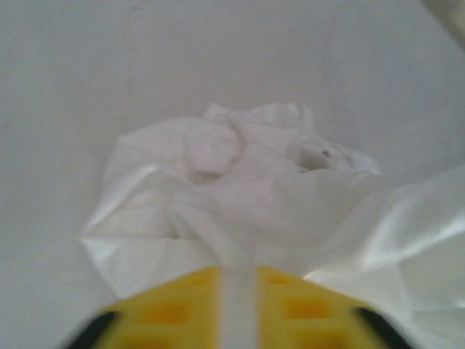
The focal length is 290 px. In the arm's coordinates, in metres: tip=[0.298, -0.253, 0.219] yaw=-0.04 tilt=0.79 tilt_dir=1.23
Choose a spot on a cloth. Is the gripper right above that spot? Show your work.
Cloth: at (235, 189)
Going straight down, the gripper lands at: (180, 269)
Gap right in the picture ≈ 0.032 m
Gap up in the picture ≈ 0.060 m
Picture right, in the arm's axes = (cos(yaw), sin(yaw)) = (cos(-0.04), sin(-0.04)) = (0.999, -0.040)
Picture up, in the arm's axes = (-sin(yaw), cos(yaw)) = (0.040, 0.999)
Move = gap right × picture right + gap up × picture up = 0.032 × (0.999, -0.040) + 0.060 × (0.040, 0.999) = (0.034, 0.059) m
New position = tip + move = (0.298, -0.253) + (0.034, 0.059) = (0.332, -0.194) m
Distance to move = √(0.034² + 0.059²) = 0.068 m
Lined up (within 0.02 m)? 0.068 ≥ 0.02, so no
